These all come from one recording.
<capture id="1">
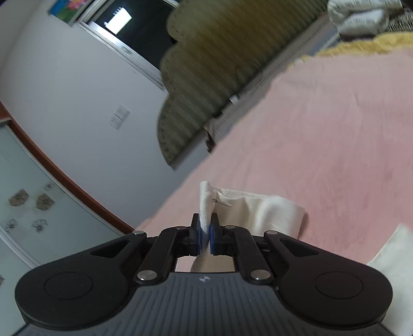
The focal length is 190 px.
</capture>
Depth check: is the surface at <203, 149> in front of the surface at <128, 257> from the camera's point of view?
No
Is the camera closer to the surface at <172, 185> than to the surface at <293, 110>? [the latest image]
No
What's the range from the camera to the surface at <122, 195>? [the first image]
1427 millimeters
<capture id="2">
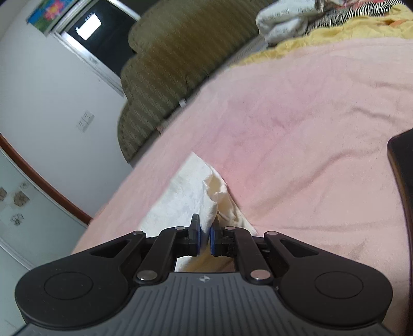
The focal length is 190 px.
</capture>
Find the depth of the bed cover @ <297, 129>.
164 millimeters
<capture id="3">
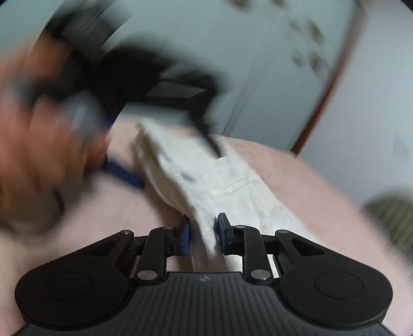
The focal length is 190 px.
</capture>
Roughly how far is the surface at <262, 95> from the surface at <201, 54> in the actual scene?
426 millimeters
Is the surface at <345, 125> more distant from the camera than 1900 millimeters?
No
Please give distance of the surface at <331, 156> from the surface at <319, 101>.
440 millimeters
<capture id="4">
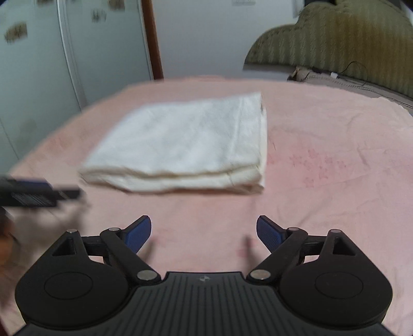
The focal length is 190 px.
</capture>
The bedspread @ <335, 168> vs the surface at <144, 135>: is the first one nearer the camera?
Yes
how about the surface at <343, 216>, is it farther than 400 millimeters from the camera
No
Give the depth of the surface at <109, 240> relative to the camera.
79 millimeters
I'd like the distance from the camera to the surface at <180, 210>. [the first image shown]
477 millimeters
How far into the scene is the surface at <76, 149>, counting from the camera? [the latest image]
341 millimeters
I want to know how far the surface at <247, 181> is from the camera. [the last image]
195 millimeters
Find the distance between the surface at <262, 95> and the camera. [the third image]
900 millimeters
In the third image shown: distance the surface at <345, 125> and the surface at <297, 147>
443 millimeters
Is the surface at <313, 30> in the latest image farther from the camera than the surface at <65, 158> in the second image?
No
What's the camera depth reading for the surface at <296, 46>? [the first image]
863 millimeters
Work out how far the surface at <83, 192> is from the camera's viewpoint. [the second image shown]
1437 millimeters
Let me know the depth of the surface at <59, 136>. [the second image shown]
1233 millimeters
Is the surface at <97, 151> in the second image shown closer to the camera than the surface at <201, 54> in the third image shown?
No
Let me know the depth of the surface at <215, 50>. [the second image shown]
1201 millimeters
